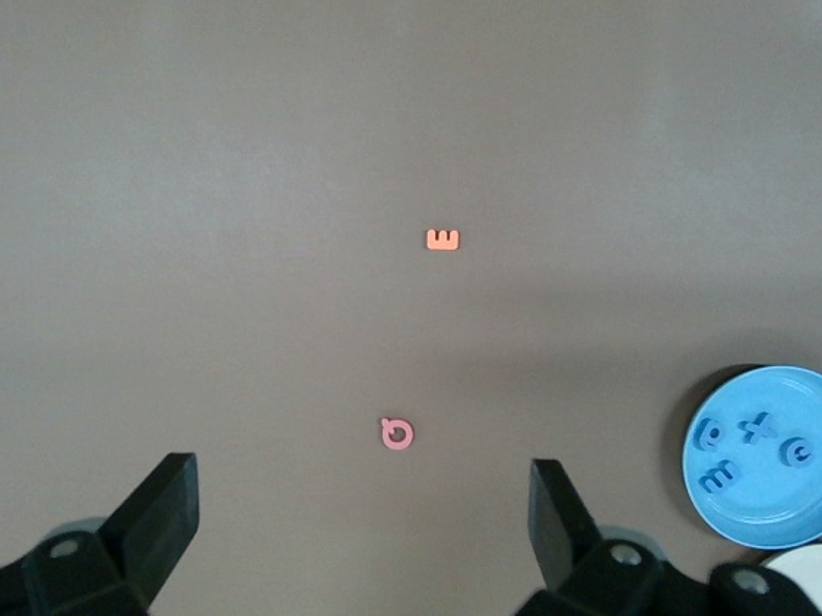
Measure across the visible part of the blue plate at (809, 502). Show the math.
Actual span ≈ 19.9 cm
Edges: (771, 367), (771, 549)
Span in the image = 549 − 367 = 182 px
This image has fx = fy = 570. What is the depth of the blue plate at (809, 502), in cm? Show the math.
Depth = focal length × actual span / span in the image = 570 × 19.9 / 182 = 62.3 cm
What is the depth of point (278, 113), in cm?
58.6
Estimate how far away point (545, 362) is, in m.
0.607
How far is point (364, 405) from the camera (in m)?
0.607
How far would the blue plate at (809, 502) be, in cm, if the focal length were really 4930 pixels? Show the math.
Depth = focal length × actual span / span in the image = 4930 × 19.9 / 182 = 539.0 cm
